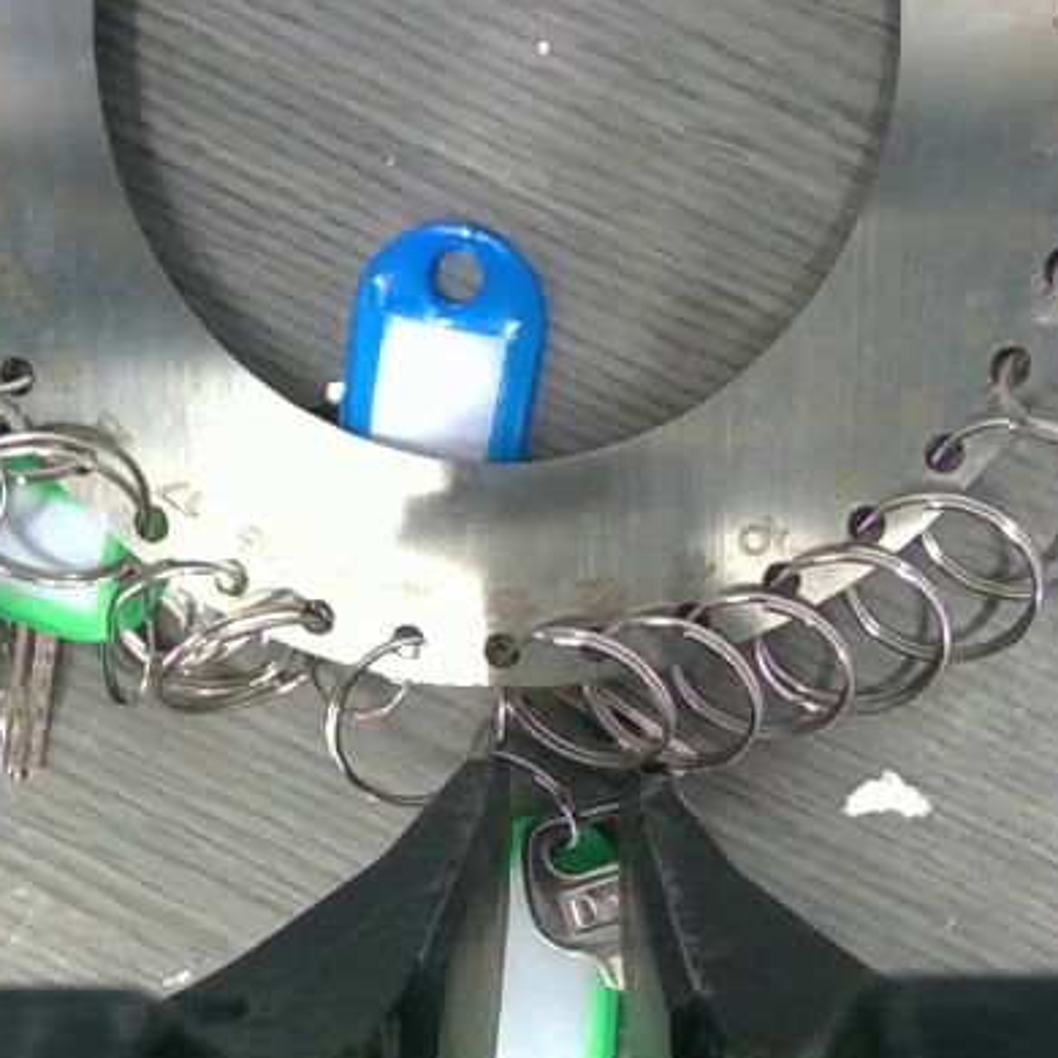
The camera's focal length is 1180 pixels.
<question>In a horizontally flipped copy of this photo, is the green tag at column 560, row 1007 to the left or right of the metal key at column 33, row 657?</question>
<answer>left</answer>
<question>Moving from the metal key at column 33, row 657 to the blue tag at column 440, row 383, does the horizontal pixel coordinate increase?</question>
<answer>yes</answer>
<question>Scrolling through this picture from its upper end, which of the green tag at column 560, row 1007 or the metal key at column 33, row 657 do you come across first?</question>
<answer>the metal key</answer>
